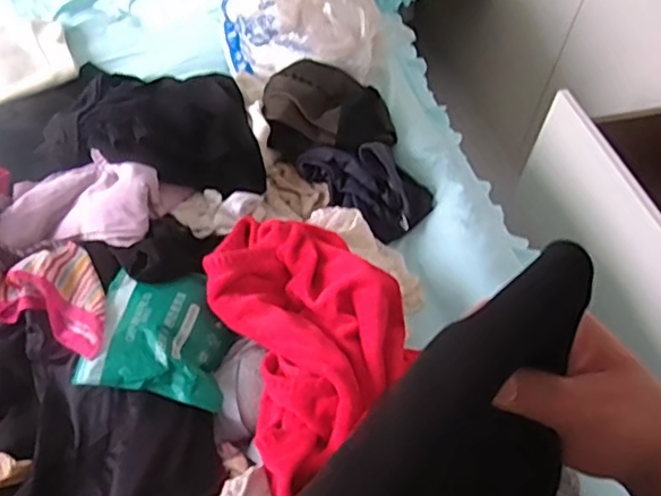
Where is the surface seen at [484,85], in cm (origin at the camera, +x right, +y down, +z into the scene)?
(51.9, -55.1, 221.2)

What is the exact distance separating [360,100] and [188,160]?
0.346m

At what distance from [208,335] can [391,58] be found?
751 millimetres

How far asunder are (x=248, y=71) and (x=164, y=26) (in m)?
0.257

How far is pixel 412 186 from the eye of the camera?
109.5cm

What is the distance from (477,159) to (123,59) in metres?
1.444

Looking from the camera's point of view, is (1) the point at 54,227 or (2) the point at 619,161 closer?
(1) the point at 54,227

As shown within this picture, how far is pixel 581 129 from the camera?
48.12 inches

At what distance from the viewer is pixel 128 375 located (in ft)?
2.472

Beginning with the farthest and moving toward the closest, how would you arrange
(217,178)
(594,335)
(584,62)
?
(584,62) > (217,178) > (594,335)

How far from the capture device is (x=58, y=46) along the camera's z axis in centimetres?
124.8

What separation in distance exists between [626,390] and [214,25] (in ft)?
4.036

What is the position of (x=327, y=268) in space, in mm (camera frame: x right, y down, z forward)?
(-5, 30, 904)

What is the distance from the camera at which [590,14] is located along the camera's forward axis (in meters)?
1.675

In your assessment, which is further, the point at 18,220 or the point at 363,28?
the point at 363,28

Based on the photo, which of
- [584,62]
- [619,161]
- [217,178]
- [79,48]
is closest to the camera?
[217,178]

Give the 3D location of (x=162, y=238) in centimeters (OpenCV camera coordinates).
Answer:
(-24.1, -1.4, 88.9)

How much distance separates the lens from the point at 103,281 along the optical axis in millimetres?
859

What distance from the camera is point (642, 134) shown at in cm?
156.4

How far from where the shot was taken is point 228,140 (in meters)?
1.018

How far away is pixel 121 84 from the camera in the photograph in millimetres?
1132

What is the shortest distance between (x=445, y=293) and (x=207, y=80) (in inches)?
21.66

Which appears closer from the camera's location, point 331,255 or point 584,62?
point 331,255
